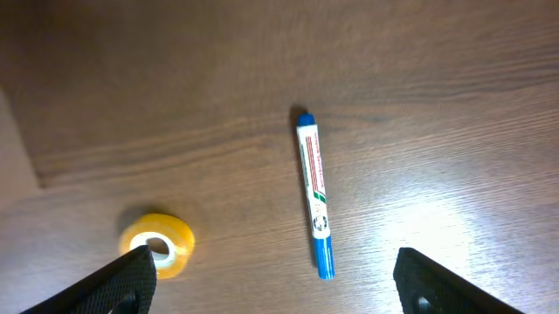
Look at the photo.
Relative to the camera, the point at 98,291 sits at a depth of 65 millimetres.
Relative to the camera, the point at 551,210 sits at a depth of 238 millimetres.
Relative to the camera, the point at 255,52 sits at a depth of 221 millimetres.
